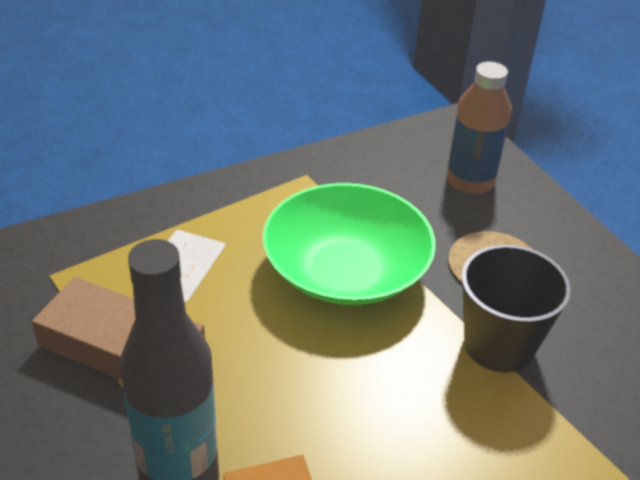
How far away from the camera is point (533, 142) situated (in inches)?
84.63

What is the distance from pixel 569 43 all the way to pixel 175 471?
217.9cm

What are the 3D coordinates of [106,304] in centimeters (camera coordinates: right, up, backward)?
(-18.3, -5.5, -76.2)

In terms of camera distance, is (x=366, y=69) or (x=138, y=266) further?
(x=366, y=69)

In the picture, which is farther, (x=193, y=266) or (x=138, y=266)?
(x=193, y=266)

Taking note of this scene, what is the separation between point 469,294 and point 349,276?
0.496 ft

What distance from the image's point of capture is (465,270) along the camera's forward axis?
741 millimetres

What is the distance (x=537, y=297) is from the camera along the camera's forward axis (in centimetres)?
77.4

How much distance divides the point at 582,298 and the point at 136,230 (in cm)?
43.7

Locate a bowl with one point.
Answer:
(348,243)

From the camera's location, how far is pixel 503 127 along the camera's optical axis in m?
0.900

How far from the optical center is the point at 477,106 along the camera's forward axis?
0.885 m

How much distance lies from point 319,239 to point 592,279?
26.6 cm

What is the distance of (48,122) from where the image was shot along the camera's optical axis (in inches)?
83.90

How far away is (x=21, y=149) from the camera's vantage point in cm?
204.8

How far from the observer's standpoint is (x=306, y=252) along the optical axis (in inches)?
33.87

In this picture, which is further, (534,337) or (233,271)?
(233,271)

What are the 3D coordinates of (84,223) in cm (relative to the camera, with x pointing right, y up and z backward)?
(-23.5, 1.6, -88.9)
